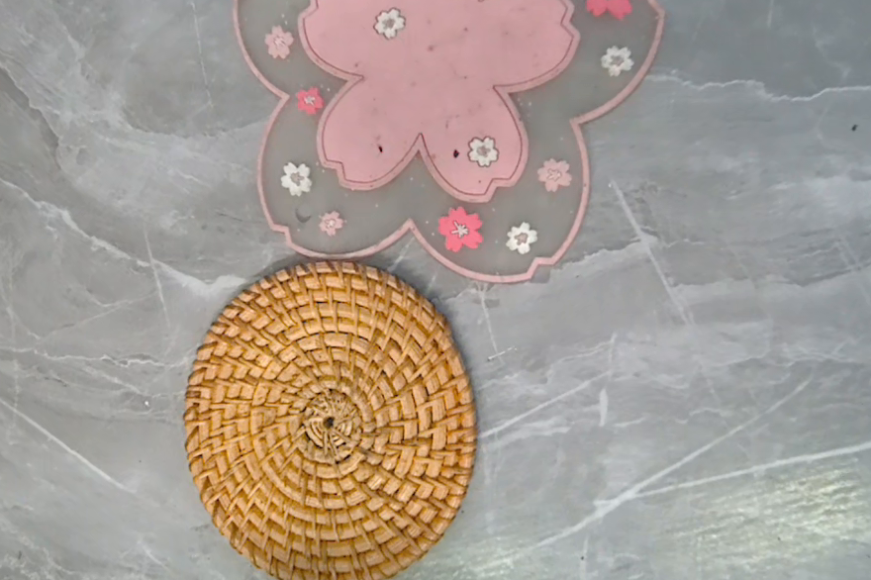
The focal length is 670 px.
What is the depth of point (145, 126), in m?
0.258
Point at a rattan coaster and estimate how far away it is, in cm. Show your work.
Pixel: (331, 427)
Edges: (195, 480), (464, 373)
Apparent span = sqrt((464 - 195)^2 + (480 - 373)^2) = 289 px
Real span: about 10.4 cm
Depth = focal length * real span / apparent span = 670 * 10.4 / 289 = 24.1 cm
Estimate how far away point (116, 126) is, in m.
0.260
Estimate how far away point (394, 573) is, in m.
0.229
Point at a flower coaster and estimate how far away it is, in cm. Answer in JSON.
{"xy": [442, 31], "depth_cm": 24.0}
